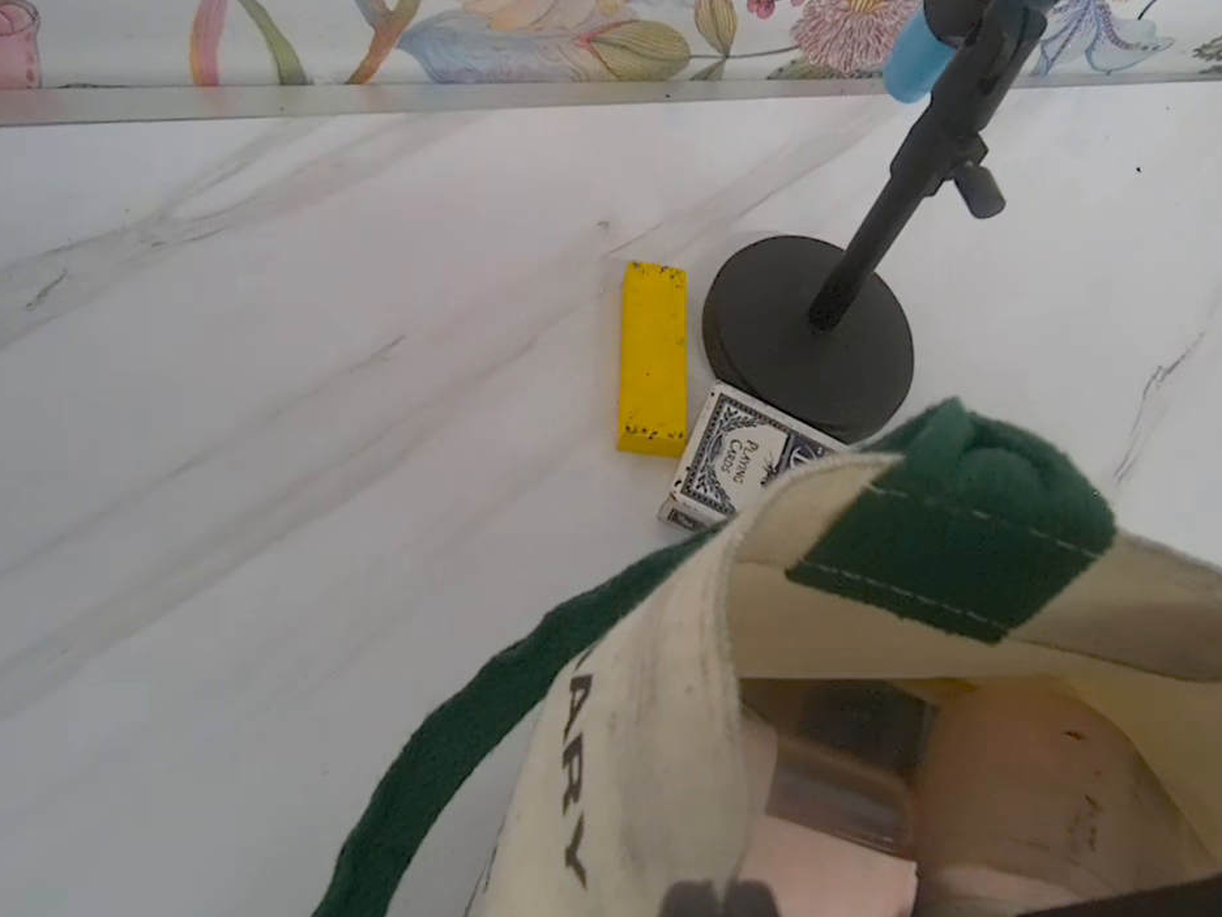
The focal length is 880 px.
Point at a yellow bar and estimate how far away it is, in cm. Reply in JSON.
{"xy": [653, 288], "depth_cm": 41.7}
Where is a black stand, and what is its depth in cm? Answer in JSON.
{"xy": [800, 315], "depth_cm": 43.2}
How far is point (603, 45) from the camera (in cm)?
49.3
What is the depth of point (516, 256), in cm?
41.9
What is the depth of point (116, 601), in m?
0.308
